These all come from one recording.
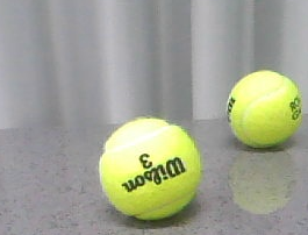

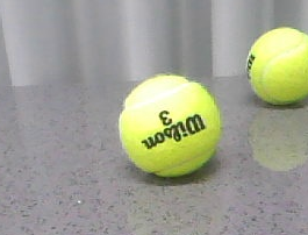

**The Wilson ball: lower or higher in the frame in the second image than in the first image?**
Higher

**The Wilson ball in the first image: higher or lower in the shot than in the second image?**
Lower

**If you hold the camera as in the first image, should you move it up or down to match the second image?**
Down

